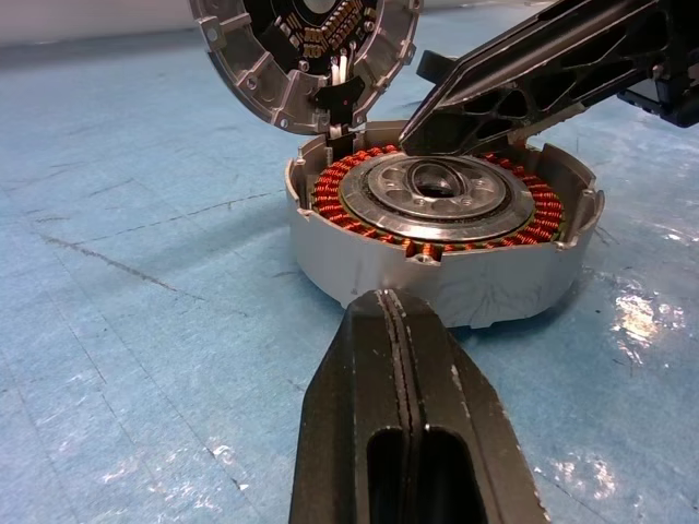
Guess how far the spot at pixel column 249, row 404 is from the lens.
The camera is 10.6 cm from the spot at pixel column 249, row 404.
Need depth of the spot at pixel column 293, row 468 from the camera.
Around 9.4 cm.
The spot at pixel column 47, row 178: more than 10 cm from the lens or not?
Yes
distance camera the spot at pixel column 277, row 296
Around 13.8 cm.
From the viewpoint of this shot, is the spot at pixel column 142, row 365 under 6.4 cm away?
No
